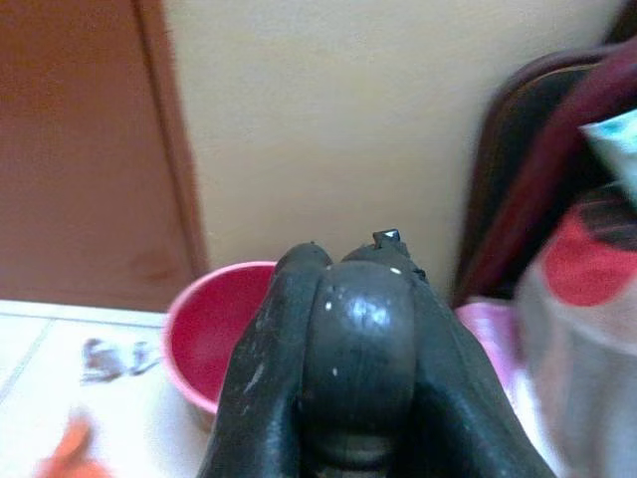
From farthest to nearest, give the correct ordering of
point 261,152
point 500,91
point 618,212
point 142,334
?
point 142,334 → point 261,152 → point 500,91 → point 618,212

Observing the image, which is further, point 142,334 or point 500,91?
point 142,334

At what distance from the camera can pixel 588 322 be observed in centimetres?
39.5

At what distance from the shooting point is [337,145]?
1.953ft

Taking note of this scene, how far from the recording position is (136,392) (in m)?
0.797

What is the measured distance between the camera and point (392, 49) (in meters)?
0.502

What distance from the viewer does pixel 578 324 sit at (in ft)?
1.330

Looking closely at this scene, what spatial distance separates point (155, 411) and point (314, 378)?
845mm

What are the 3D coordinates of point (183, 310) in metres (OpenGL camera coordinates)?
(-0.216, -0.124, -0.647)

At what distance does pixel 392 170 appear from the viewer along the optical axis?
61.3cm

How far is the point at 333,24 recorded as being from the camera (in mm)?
490

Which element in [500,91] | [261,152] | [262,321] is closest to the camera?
[262,321]

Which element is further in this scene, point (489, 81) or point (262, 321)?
point (489, 81)

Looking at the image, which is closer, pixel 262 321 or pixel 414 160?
pixel 262 321

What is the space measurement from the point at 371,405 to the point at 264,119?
22.16 inches

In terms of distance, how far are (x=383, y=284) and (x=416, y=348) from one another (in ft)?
0.034

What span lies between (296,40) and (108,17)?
9.41 inches

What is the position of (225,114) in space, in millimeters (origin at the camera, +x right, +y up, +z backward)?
(-135, 172, -584)

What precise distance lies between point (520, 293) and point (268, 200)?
401mm

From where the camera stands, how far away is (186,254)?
2.595 feet

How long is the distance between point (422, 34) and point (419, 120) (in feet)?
0.366

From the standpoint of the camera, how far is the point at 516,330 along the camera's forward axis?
0.535 meters

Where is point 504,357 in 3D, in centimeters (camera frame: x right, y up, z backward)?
(24.2, -16.2, -52.5)
